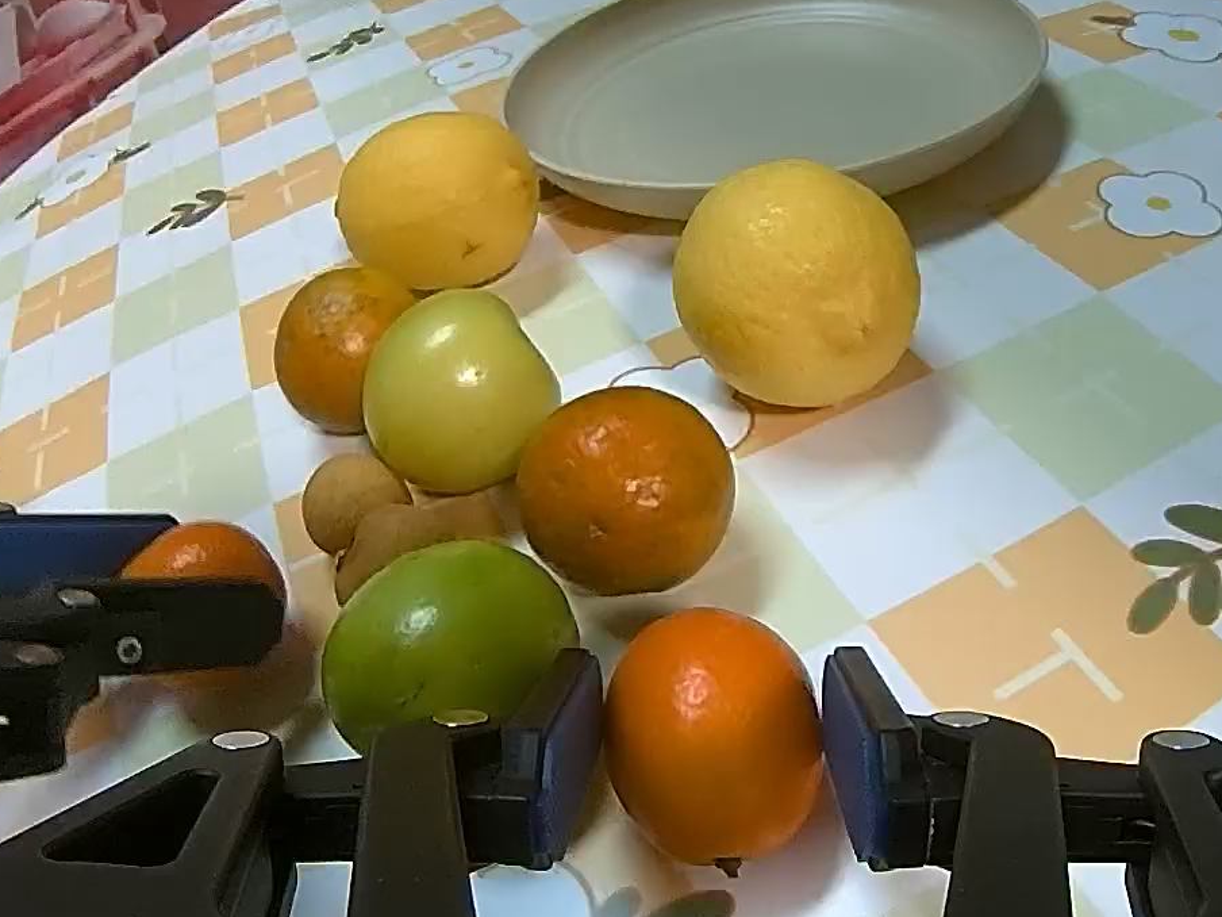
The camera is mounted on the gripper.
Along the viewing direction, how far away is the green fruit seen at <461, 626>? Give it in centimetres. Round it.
Approximately 17cm
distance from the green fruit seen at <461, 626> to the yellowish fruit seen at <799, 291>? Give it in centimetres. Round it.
Approximately 10cm
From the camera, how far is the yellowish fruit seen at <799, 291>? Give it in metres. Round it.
Approximately 0.21m
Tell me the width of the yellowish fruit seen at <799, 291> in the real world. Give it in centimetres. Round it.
Approximately 6cm
